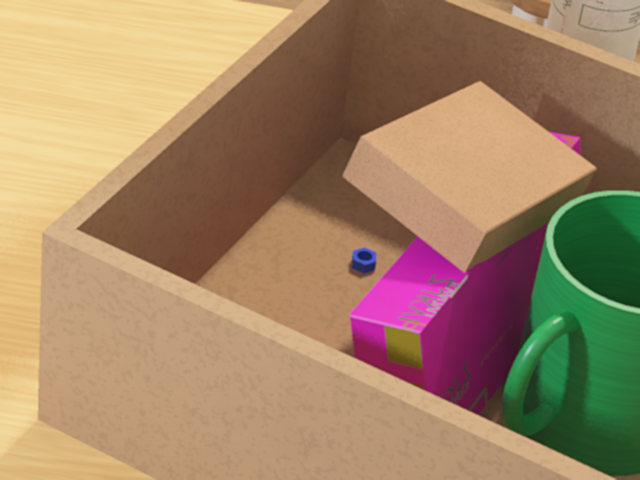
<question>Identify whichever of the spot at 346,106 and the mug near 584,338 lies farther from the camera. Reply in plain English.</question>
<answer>Of the spot at 346,106 and the mug near 584,338, the one farther from the camera is the spot at 346,106.</answer>
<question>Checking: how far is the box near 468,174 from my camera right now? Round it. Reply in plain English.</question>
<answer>Measured from the camera, the box near 468,174 is 97 cm away.</answer>
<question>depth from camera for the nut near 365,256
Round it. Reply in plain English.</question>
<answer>The picture puts the nut near 365,256 at a depth of 109 cm.</answer>
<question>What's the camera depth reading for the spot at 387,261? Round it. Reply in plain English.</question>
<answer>The scene depth at the spot at 387,261 is 110 cm.</answer>
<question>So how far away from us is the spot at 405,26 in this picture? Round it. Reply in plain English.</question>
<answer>The scene depth at the spot at 405,26 is 111 cm.</answer>
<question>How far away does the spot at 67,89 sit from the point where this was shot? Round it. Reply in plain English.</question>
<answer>The depth of the spot at 67,89 is 119 cm.</answer>
